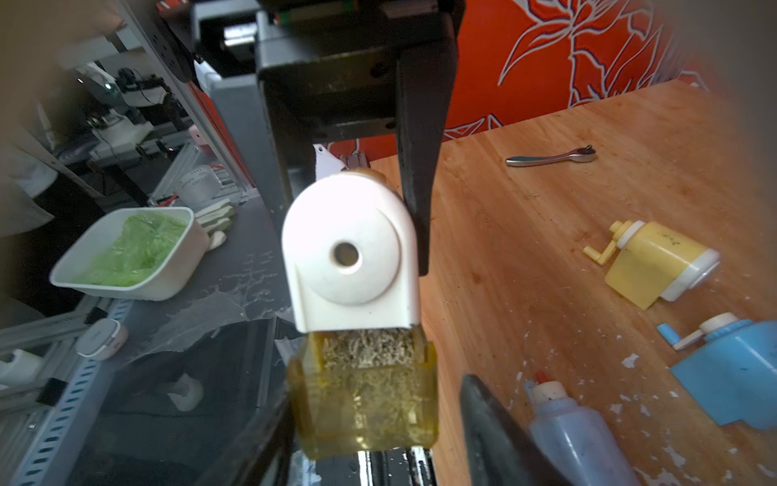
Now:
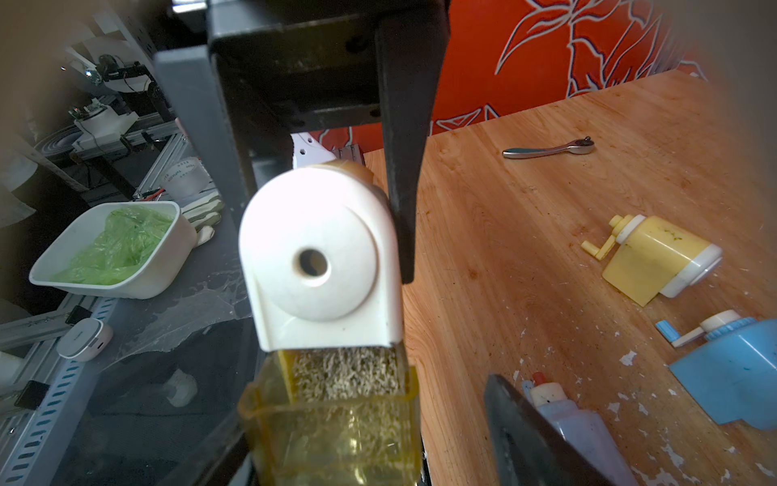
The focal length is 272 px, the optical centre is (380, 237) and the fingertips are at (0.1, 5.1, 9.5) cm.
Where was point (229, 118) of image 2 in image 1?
[272, 133]
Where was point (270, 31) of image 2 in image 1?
[309, 62]
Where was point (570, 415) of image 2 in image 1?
[571, 411]
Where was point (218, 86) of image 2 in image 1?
[264, 107]
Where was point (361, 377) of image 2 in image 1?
[382, 358]
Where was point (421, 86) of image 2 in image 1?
[435, 104]
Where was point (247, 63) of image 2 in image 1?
[285, 87]
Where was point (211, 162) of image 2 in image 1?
[255, 170]
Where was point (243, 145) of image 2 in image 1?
[281, 155]
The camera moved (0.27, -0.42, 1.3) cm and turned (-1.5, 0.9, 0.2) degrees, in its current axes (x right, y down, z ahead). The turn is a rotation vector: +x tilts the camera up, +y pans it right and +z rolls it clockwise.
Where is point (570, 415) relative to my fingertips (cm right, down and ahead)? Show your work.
Same point in image 1: (571, 411)
Lens distortion: small
With the camera's turn undone = (571, 411) rotated by (1.5, -0.9, -0.2) degrees = (562, 399)
Shift in y = 399 - 415 = -16 px
Pixels from centre = 399 - 237 = 162 px
Depth = (focal length * move down - pixels from centre * move ahead) / shift = (272 * (-0.42) - 162 * 1.3) / (-16) = (-114.24 - 210.6) / (-16) = -324.84 / (-16) = 20.3 cm
Right of the camera: about 14.3 cm
Down from the camera: about 12.4 cm
Offset = (right, down, depth) - fingertips = (14.3, 12.4, 20.3) - (0.1, 5.1, 9.5) = (14.2, 7.3, 10.8) cm
Between the fingers? no
